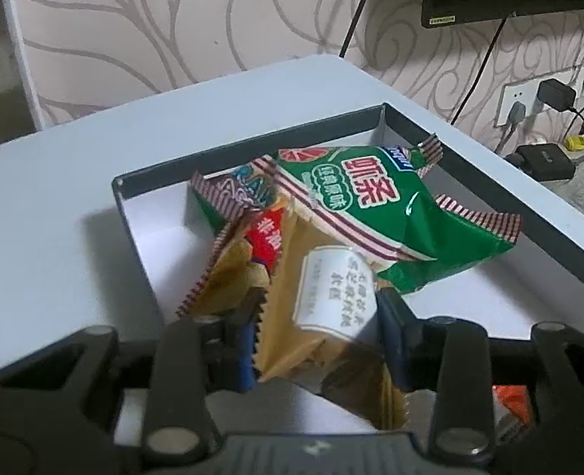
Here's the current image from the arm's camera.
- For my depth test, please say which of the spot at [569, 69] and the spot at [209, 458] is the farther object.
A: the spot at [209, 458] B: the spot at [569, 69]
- B
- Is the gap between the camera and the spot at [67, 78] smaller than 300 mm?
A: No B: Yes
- A
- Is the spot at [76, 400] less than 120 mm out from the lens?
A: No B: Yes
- B
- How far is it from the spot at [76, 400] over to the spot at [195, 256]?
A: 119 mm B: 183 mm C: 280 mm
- B
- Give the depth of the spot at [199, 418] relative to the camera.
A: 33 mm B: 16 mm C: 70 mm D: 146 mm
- C
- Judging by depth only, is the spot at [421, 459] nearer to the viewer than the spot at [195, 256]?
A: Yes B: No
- A
